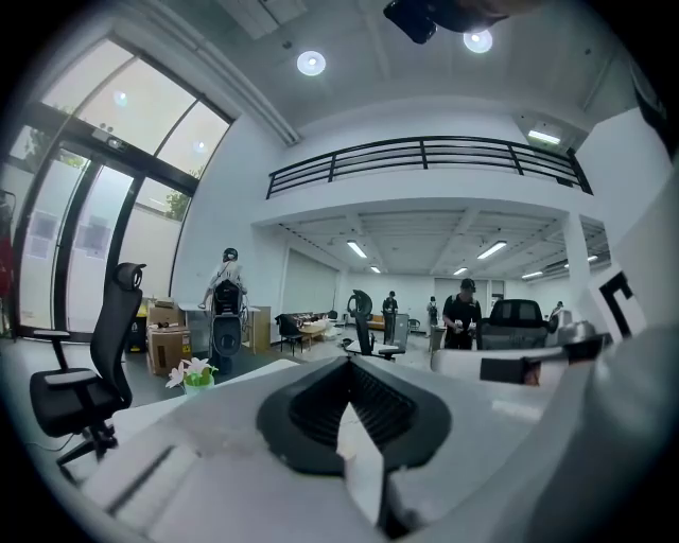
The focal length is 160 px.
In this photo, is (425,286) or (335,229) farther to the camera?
(425,286)

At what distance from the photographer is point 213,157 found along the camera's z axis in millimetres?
2050

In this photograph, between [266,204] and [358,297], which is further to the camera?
[266,204]

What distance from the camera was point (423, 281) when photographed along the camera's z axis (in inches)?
193.48

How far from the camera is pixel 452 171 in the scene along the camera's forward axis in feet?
5.26

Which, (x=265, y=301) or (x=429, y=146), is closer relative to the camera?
(x=429, y=146)

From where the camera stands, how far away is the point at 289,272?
13.347 ft

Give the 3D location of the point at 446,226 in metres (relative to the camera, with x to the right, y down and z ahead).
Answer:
(1.984, -0.932, 2.700)

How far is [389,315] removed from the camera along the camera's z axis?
4278 mm

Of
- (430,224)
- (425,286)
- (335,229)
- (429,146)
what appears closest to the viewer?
(429,146)

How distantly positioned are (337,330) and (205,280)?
3902mm

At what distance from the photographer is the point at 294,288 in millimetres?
4259

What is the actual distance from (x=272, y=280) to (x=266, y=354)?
64.08 inches

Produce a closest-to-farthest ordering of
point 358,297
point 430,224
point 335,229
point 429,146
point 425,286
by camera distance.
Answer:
point 358,297, point 429,146, point 430,224, point 335,229, point 425,286

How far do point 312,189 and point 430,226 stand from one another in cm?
228.0

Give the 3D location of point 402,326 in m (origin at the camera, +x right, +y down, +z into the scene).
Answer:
(1.591, 1.363, 4.004)

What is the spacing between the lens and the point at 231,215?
101.50 inches

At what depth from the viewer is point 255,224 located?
9.774ft

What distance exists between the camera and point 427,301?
4.86 meters

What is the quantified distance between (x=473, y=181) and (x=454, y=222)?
1108 mm

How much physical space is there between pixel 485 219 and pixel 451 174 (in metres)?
1.31

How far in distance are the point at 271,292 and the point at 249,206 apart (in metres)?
1.94

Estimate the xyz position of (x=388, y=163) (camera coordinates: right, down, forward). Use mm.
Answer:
(725, -1748, 2175)
